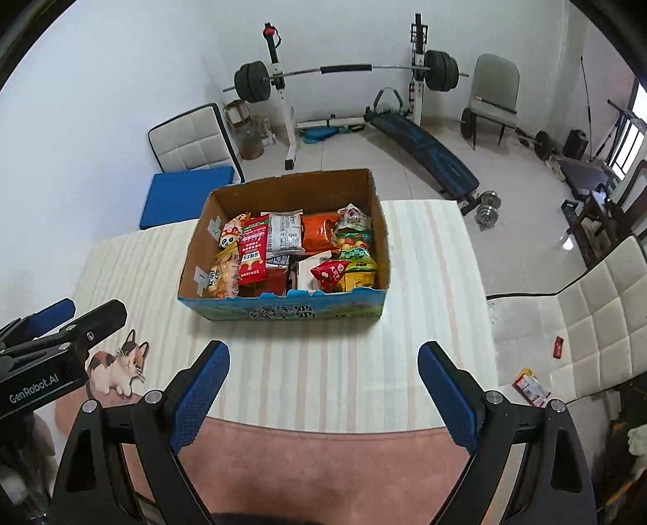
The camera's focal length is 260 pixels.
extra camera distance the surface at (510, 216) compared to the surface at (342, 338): 901mm
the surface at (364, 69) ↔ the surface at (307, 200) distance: 1372mm
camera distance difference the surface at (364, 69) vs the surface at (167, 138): 346mm
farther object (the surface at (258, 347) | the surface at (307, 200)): the surface at (307, 200)
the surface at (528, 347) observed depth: 565mm
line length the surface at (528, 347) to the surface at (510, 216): 1075mm
